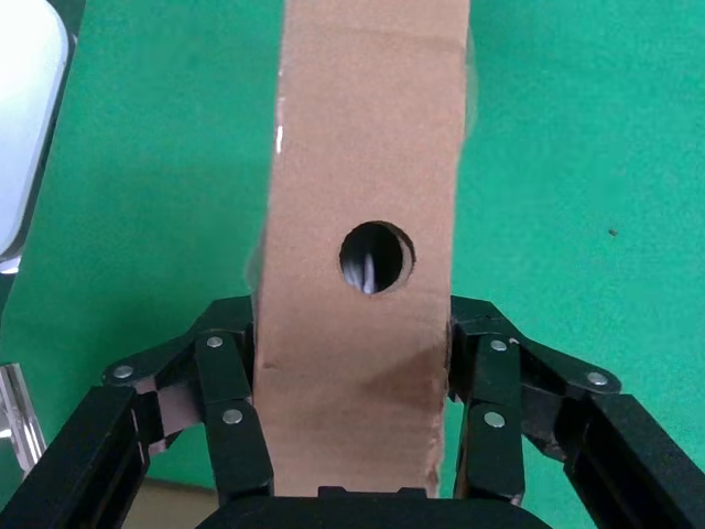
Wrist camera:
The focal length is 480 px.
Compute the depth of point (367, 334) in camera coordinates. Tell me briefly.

Roughly 12.4 centimeters from the viewpoint.

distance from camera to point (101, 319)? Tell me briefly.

Approximately 37.2 centimeters.

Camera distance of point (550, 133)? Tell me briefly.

42.1 centimeters or so.

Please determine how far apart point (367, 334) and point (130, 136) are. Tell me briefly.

Around 34.2 centimeters, point to point.

